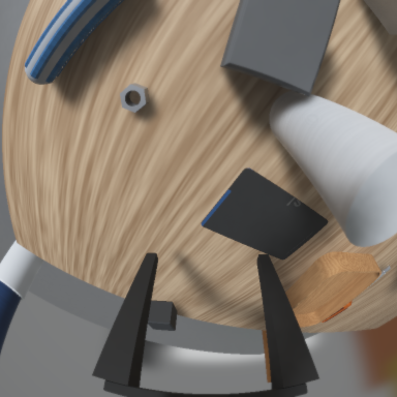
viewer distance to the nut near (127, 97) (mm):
90
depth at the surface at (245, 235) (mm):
146
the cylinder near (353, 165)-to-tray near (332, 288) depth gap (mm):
163
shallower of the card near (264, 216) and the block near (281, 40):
block
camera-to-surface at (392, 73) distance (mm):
65
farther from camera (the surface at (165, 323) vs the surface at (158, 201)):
surface at (165, 323)
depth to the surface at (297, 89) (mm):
59
